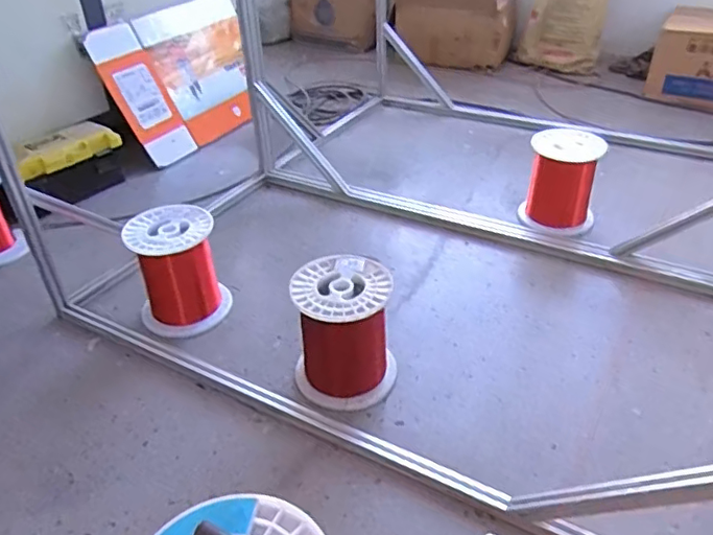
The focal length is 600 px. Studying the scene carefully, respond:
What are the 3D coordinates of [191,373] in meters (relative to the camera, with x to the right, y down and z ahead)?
(-0.352, 0.226, 1.275)

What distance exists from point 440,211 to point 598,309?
0.56 metres

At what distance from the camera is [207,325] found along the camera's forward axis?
138.9 cm

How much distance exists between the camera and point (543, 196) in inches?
64.65

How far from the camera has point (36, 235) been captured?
1422 millimetres

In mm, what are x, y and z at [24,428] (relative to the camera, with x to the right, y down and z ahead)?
(-648, 315, 1167)

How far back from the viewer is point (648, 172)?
1.93 meters

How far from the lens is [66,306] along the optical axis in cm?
142.9

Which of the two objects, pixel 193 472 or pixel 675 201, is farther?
pixel 675 201

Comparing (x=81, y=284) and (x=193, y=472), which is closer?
(x=193, y=472)

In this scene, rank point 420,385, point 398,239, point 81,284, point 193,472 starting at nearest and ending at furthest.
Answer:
point 193,472 < point 420,385 < point 81,284 < point 398,239

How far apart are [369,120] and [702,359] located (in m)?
1.47

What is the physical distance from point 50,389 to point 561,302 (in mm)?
1153

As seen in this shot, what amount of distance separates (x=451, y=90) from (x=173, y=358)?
174.5 centimetres

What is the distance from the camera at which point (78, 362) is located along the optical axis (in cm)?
132.3

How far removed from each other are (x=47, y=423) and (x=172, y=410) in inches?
9.62

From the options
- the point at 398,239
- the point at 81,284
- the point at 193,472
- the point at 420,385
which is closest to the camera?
the point at 193,472

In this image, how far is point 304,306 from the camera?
109.0 centimetres

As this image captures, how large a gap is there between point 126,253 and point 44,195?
359 mm

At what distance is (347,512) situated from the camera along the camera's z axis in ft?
3.26

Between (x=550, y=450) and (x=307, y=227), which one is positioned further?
(x=307, y=227)

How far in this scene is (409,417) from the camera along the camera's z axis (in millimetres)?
1149

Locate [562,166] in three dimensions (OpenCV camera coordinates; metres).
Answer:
(0.547, -0.268, 1.589)
